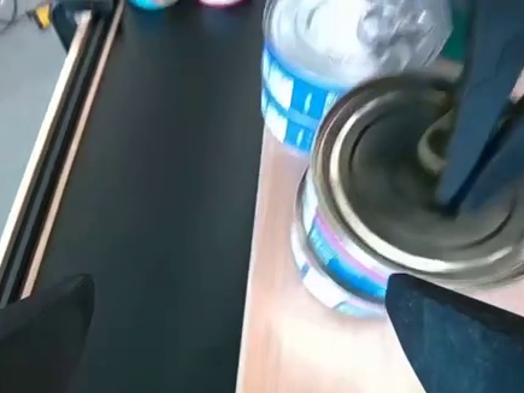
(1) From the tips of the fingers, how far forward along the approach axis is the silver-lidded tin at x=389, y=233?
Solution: roughly 0.025 metres
